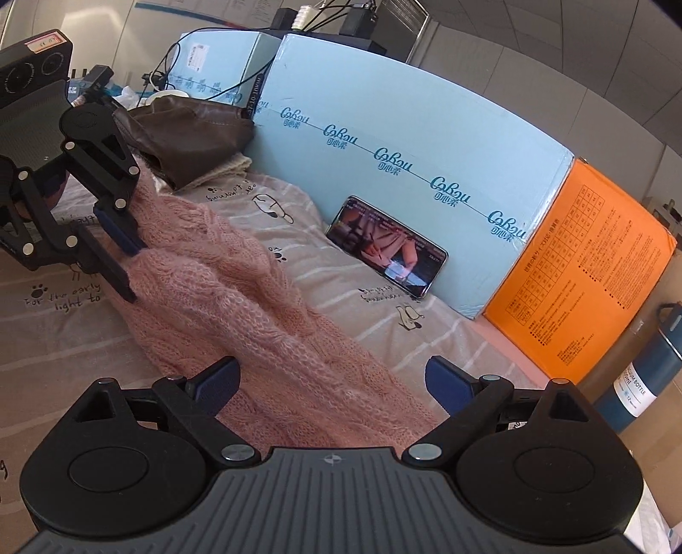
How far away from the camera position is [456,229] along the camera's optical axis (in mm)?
391

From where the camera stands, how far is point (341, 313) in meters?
0.30

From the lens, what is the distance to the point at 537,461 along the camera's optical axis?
44mm

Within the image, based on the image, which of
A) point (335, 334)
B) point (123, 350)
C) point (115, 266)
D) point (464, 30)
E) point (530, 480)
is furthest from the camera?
point (464, 30)

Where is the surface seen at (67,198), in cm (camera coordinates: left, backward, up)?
(31.8, -27.7, 10.3)

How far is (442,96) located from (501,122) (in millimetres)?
83

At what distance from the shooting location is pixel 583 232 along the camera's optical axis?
1.082 ft

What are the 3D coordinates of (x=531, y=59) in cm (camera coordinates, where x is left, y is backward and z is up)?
(-247.8, -256.7, 275.3)

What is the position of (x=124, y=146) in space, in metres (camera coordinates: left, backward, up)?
(0.137, -0.165, 0.091)

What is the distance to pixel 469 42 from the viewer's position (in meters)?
2.97

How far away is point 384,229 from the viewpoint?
42.5 cm

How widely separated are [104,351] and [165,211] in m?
0.10

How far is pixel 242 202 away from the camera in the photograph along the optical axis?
0.42m

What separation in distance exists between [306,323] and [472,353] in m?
0.22

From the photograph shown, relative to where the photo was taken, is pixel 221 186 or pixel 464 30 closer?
pixel 221 186

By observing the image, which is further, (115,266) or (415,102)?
(415,102)

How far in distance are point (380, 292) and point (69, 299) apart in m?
0.32

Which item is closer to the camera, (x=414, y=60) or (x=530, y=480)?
(x=530, y=480)

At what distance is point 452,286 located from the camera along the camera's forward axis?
0.42m

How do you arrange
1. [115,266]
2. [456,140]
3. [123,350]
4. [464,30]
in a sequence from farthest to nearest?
[464,30] → [456,140] → [123,350] → [115,266]

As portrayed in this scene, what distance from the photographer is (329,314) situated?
29.9 centimetres

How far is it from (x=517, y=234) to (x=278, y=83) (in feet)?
1.39

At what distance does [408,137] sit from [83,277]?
40.2 centimetres
